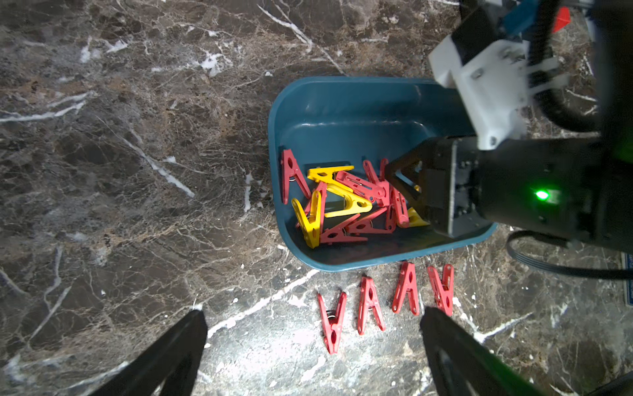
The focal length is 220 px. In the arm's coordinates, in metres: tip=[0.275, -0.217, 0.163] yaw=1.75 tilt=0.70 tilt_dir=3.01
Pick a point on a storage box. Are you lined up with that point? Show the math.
Storage box: pixel (342, 113)
Going straight down, the gripper lands at: (275, 270)
Gap right in the picture ~ 0.072 m
Gap up in the picture ~ 0.168 m
Picture right, in the arm's axes = (cos(yaw), sin(yaw)) = (cos(1.75), sin(1.75)) = (-0.178, 0.984)
Picture up, in the arm's axes = (-sin(yaw), cos(yaw)) = (-0.984, -0.178)
Move = gap right * picture right + gap up * picture up = 0.072 * (-0.178, 0.984) + 0.168 * (-0.984, -0.178) = (-0.178, 0.041) m
New position = tip + move = (0.275, -0.217) + (-0.178, 0.041) = (0.097, -0.176) m
Length of the move = sqrt((-0.178)**2 + 0.041**2) = 0.183 m
Lined up (within 0.02 m)? 0.183 >= 0.02, so no
